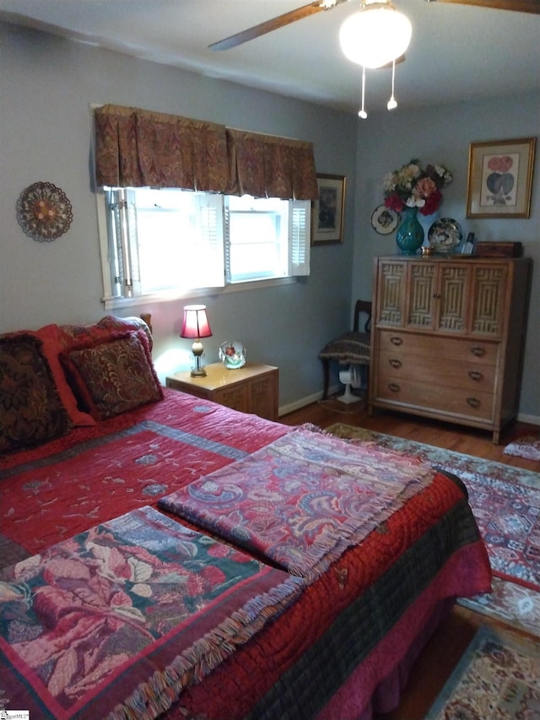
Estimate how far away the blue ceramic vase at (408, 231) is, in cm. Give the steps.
Edge pixels: (410, 207), (409, 256)
Real span ≈ 38.6 cm
Span in pixels = sqrt((410 - 409)^2 + (256 - 207)^2) = 49 px
Focal length ≈ 540 px
Distance from the camera = focal length * real span / span in pixels = 540 * 38.6 / 49 = 425.4 cm
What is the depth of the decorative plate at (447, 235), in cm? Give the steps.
Edge pixels: (444, 217), (444, 253)
Real span ≈ 28.1 cm
Span in pixels = 253 - 217 = 36 px
Distance from the camera = focal length * real span / span in pixels = 540 * 28.1 / 36 = 421.5 cm
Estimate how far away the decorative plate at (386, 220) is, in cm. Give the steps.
Edge pixels: (371, 214), (396, 229)
Real span ≈ 25.4 cm
Span in pixels = sqrt((396 - 371)^2 + (229 - 214)^2) = 29 px
Distance from the camera = focal length * real span / span in pixels = 540 * 25.4 / 29 = 473.0 cm
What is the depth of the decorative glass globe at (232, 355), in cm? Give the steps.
Edge pixels: (232, 342), (232, 369)
Real span ≈ 18.0 cm
Span in pixels = 369 - 342 = 27 px
Distance from the camera = focal length * real span / span in pixels = 540 * 18.0 / 27 = 360.0 cm
